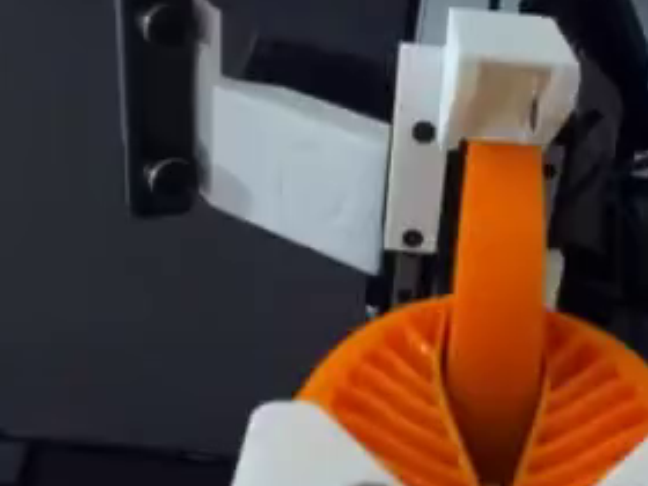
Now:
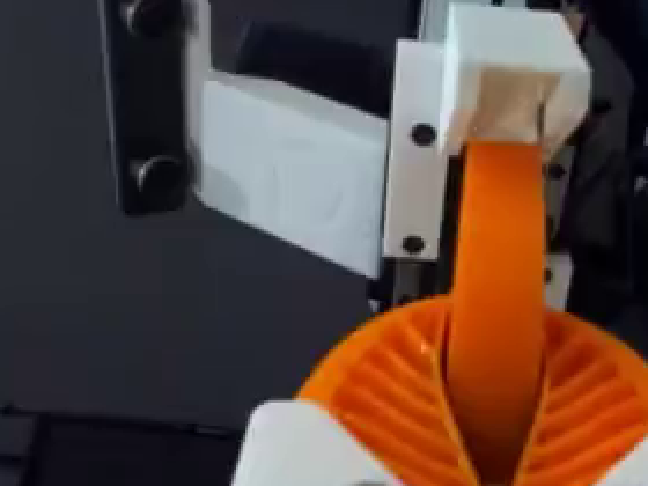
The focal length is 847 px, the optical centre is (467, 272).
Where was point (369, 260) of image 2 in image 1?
[369, 256]
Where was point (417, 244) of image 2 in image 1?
[417, 237]
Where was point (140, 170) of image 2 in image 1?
[150, 171]
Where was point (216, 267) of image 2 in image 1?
[209, 294]
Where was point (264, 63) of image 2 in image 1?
[272, 71]
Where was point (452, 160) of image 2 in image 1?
[451, 155]
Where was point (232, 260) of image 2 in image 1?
[225, 287]
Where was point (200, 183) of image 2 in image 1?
[207, 186]
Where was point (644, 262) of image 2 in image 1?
[632, 267]
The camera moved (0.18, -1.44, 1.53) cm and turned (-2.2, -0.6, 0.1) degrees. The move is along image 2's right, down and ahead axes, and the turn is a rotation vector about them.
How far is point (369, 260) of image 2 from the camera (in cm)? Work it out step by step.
Same point in image 1: (369, 256)
Lens distortion: small
With the camera's turn undone = (369, 256) rotated by (2.2, 0.6, -0.1) degrees = (378, 224)
Disparity in y = 224 - 260 = -36 px
Pixels from centre = 224 - 272 = -48 px
Depth = (focal length * move down - pixels from centre * move ahead) / disparity = (847 * (-1.44) - (-48) * 1.53) / (-36) = (-1219.68 - (-73.44)) / (-36) = -1146.24 / (-36) = 31.8 cm
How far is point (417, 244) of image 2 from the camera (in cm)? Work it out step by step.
Same point in image 1: (417, 237)
Lens distortion: small
With the camera's turn undone = (417, 237) rotated by (2.2, 0.6, -0.1) degrees = (426, 204)
Disparity in y = 204 - 244 = -40 px
Pixels from centre = 204 - 272 = -68 px
Depth = (focal length * move down - pixels from centre * move ahead) / disparity = (847 * (-1.44) - (-68) * 1.53) / (-40) = (-1219.68 - (-104.04)) / (-40) = -1115.64 / (-40) = 27.9 cm
